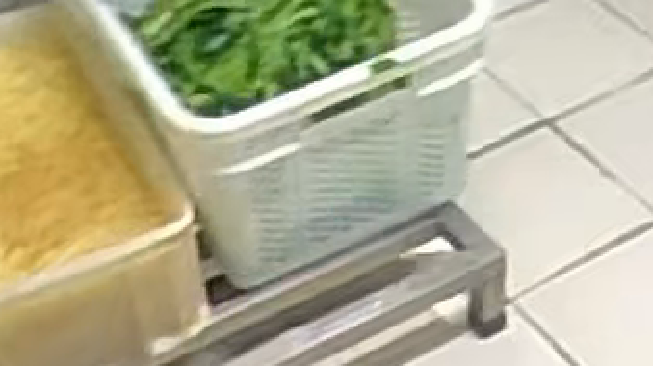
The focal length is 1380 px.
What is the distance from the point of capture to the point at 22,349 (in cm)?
169.5

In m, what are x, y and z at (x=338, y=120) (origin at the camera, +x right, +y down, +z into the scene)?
(0.015, -0.079, 1.737)

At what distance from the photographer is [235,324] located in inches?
72.66

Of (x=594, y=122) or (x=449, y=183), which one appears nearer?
(x=449, y=183)

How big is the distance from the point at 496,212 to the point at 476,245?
0.191m

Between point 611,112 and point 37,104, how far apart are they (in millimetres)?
972

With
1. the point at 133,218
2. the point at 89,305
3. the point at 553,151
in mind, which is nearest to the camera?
the point at 89,305

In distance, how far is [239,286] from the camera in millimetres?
1930

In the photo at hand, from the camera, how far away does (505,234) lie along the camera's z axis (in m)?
2.110

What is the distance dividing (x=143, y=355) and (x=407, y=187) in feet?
1.375

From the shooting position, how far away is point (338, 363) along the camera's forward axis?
1934mm

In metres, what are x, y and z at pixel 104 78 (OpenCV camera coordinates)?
(-0.316, -0.150, 1.992)

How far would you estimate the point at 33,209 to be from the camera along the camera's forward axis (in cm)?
186.5

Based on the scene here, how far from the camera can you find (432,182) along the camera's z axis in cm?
193.4

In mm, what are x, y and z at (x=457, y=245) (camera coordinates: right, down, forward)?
(186, 89, 1954)

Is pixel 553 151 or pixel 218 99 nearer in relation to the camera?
pixel 218 99

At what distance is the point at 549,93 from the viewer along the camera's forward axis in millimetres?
2393

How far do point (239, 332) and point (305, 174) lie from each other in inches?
9.17

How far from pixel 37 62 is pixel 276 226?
48.6 cm

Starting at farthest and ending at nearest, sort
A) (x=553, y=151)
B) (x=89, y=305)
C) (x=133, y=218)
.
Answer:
(x=553, y=151) → (x=133, y=218) → (x=89, y=305)

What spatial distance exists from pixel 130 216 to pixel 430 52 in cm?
46.9

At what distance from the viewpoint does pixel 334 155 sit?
5.871 feet

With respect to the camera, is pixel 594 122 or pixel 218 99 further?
pixel 594 122
